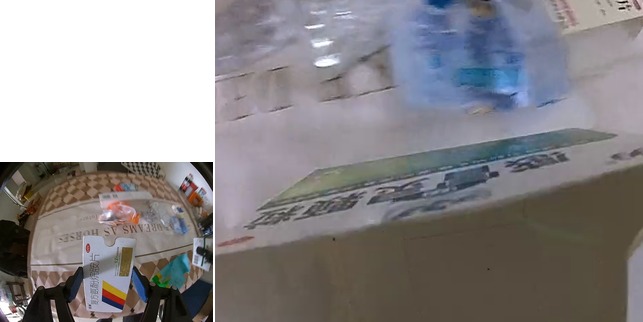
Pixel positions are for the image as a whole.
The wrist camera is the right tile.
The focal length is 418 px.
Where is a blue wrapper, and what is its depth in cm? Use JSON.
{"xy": [479, 48], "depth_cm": 19.0}
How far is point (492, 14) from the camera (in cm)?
19.5
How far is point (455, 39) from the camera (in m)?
0.191
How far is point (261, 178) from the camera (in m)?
0.186
